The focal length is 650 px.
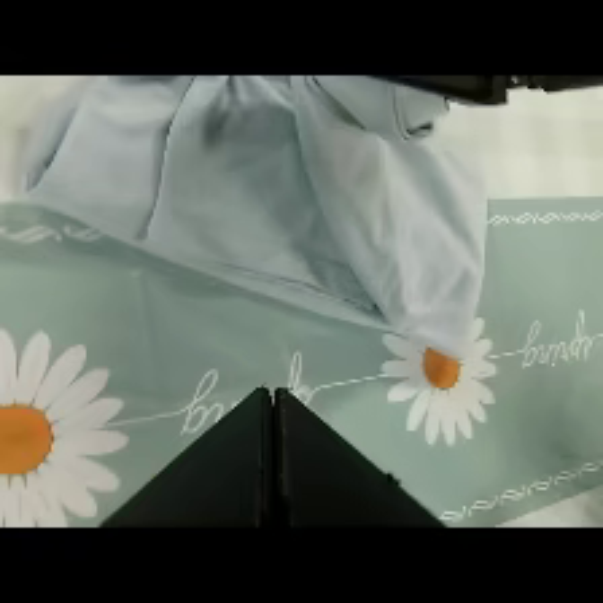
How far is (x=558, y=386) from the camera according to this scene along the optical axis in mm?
566

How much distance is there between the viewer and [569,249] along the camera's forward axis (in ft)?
1.96

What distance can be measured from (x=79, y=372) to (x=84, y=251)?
71mm

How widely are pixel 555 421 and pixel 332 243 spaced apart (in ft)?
0.86

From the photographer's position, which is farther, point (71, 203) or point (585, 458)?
point (585, 458)

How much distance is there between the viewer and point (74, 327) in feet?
1.20

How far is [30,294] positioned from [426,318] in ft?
0.95

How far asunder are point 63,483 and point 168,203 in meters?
0.18

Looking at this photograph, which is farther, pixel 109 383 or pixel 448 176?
pixel 448 176

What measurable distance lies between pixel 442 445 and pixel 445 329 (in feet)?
0.29

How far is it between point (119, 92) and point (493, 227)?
325 mm

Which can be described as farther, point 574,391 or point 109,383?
point 574,391

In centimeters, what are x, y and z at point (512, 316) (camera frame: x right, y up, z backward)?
(19.7, -0.4, -54.9)

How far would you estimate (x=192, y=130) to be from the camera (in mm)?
424

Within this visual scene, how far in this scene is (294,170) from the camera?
45.9 cm

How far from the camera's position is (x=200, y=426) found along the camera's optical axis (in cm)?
39.6

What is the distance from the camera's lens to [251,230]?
43.5 centimetres

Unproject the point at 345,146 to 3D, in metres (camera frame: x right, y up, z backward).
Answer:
(0.048, 0.122, -0.477)

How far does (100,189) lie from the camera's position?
0.39m

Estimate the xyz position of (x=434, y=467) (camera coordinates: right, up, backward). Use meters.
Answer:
(0.115, -0.116, -0.484)

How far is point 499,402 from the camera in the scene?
1.729ft
